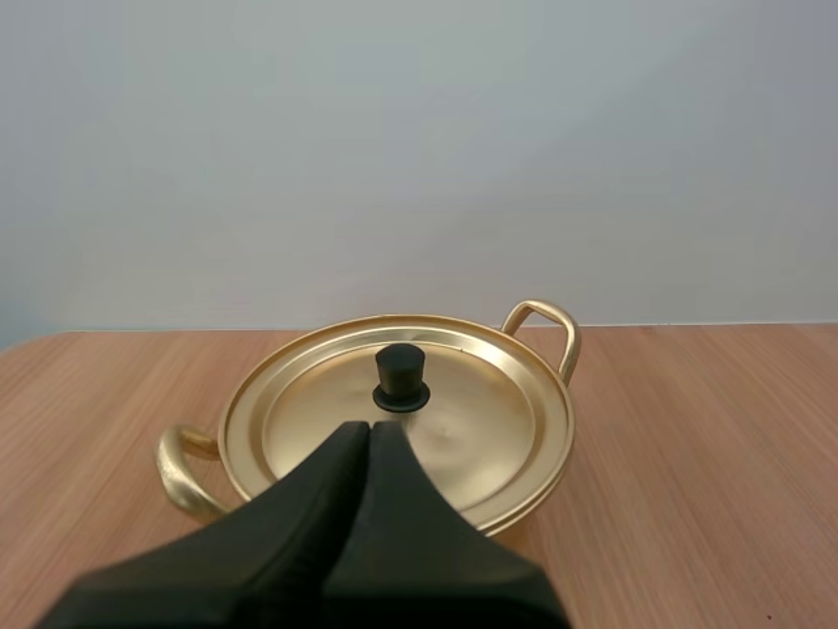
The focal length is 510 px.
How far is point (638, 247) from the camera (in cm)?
41.3
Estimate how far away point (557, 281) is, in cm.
42.9
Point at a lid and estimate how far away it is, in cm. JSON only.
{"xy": [481, 406], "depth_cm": 24.7}
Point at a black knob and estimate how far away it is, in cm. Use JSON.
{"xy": [402, 392], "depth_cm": 23.6}
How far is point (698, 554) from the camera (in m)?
0.252
